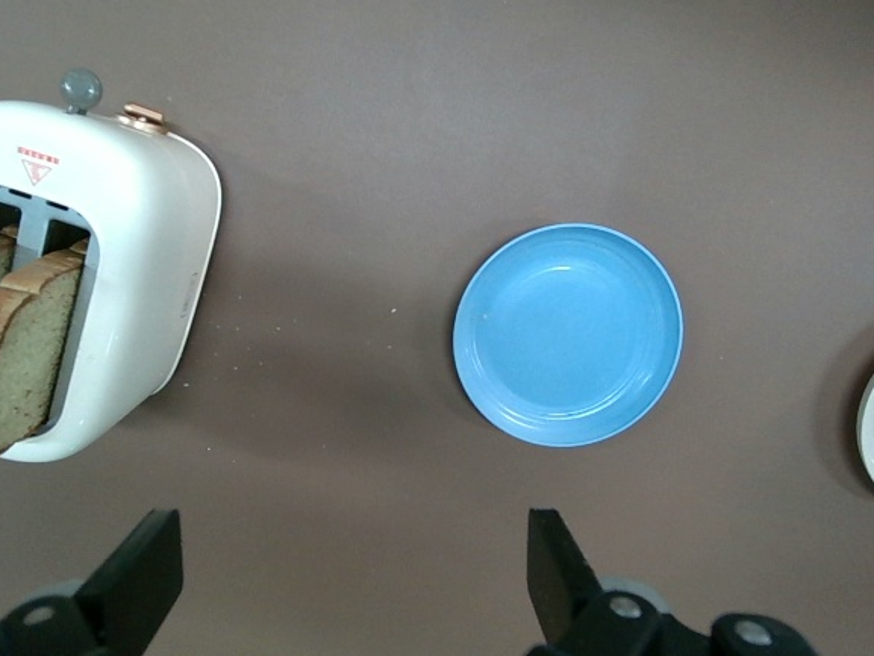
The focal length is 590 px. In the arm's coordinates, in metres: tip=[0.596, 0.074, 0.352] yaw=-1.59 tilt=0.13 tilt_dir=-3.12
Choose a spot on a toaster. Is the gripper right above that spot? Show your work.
Toaster: pixel (71, 174)
Where the gripper would land: (379, 282)
Gap right in the image ≈ -0.173 m
Gap up in the image ≈ 0.099 m
Image right, in the arm's axes = (cos(yaw), sin(yaw)) = (cos(-1.59), sin(-1.59)) = (-0.019, -1.000)
Image up, in the arm's axes = (-sin(yaw), cos(yaw)) = (1.000, -0.019)
Move = gap right × image right + gap up × image up = -0.173 × (-0.019, -1.000) + 0.099 × (1.000, -0.019) = (0.102, 0.171) m
Target = tip + move = (0.596, 0.074) + (0.102, 0.171) = (0.698, 0.245) m
Length of the move = √(0.102² + 0.171²) = 0.199 m
Lined up (within 0.02 m)? 0.199 ≥ 0.02, so no
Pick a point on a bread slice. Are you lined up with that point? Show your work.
Bread slice: pixel (0, 379)
Where the gripper would land: (379, 282)
Gap right in the image ≈ -0.193 m
Gap up in the image ≈ -0.005 m
Image right, in the arm's axes = (cos(yaw), sin(yaw)) = (cos(-1.59), sin(-1.59)) = (-0.019, -1.000)
Image up, in the arm's axes = (-sin(yaw), cos(yaw)) = (1.000, -0.019)
Move = gap right × image right + gap up × image up = -0.193 × (-0.019, -1.000) + (-0.005) × (1.000, -0.019) = (-0.001, 0.193) m
Target = tip + move = (0.596, 0.074) + (-0.001, 0.193) = (0.595, 0.267) m
Length of the move = √((-0.001)² + 0.193²) = 0.193 m
Lined up (within 0.02 m)? 0.193 ≥ 0.02, so no
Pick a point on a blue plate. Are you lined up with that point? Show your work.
Blue plate: pixel (568, 318)
Where the gripper would land: (379, 282)
Gap right in the image ≈ 0.168 m
Gap up in the image ≈ -0.037 m
Image right, in the arm's axes = (cos(yaw), sin(yaw)) = (cos(-1.59), sin(-1.59)) = (-0.019, -1.000)
Image up, in the arm's axes = (-sin(yaw), cos(yaw)) = (1.000, -0.019)
Move = gap right × image right + gap up × image up = 0.168 × (-0.019, -1.000) + (-0.037) × (1.000, -0.019) = (-0.040, -0.167) m
Target = tip + move = (0.596, 0.074) + (-0.040, -0.167) = (0.556, -0.093) m
Length of the move = √((-0.040)² + (-0.167)²) = 0.172 m
Lined up (within 0.02 m)? 0.172 ≥ 0.02, so no
